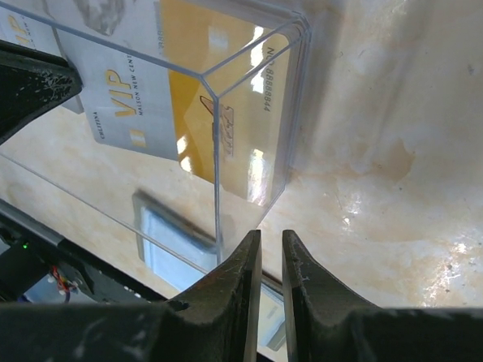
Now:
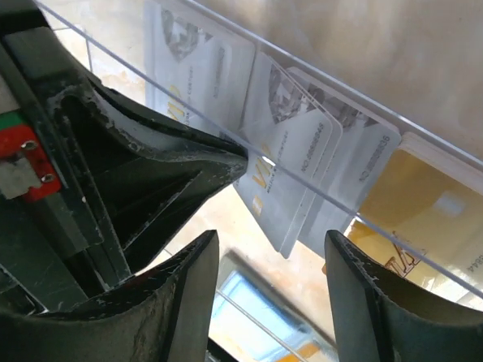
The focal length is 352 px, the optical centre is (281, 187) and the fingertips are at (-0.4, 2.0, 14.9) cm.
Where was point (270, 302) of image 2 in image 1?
[179, 230]
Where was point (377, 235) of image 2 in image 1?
[192, 105]
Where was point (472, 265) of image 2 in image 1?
[265, 104]
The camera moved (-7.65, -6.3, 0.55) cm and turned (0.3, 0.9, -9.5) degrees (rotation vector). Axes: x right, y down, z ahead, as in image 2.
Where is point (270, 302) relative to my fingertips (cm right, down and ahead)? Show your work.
Match in image 1: (179, 230)
Lens distortion: small
With the camera's turn undone = (179, 230) rotated by (-0.3, -0.9, 9.5) degrees = (167, 214)
Shift in x = 167 - 270 = -103 px
Pixels from centre = 167 - 281 = -114 px
Depth = (focal length * move right - pixels from centre * move ahead) / shift = (352 * (-7.65) - (-114) * 0.55) / (-103) = (-2692.8 - (-62.7)) / (-103) = -2630.1 / (-103) = 25.5 cm
Right of the camera = (x - centre x) * depth / focal length = (270 - 281) * 25.5 / 352 = -0.8 cm
Down from the camera = (y - centre y) * depth / focal length = (302 - 187) * 25.5 / 352 = 8.3 cm
From the fingertips = (right, down, depth) - fingertips = (-0.8, 8.3, 25.5) - (-0.4, 2.0, 14.9) = (-0.4, 6.3, 10.6) cm
Between the fingers? no
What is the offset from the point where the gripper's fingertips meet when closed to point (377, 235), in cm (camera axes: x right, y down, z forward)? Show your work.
Match in image 1: (192, 105)
Lens distortion: small
With the camera's turn undone = (192, 105) rotated by (-0.3, -0.9, 9.5) degrees = (201, 93)
Shift in x = 201 - 377 = -176 px
Pixels from centre = 201 - 281 = -80 px
Depth = (focal length * move right - pixels from centre * move ahead) / shift = (352 * (-7.65) - (-80) * 0.55) / (-176) = (-2692.8 - (-44)) / (-176) = -2648.8 / (-176) = 15.1 cm
Right of the camera = (x - centre x) * depth / focal length = (377 - 281) * 15.1 / 352 = 4.1 cm
Down from the camera = (y - centre y) * depth / focal length = (235 - 187) * 15.1 / 352 = 2.1 cm
From the fingertips = (right, down, depth) - fingertips = (4.1, 2.1, 15.1) - (-0.4, 2.0, 14.9) = (4.5, 0.1, 0.2) cm
Between the fingers? maybe
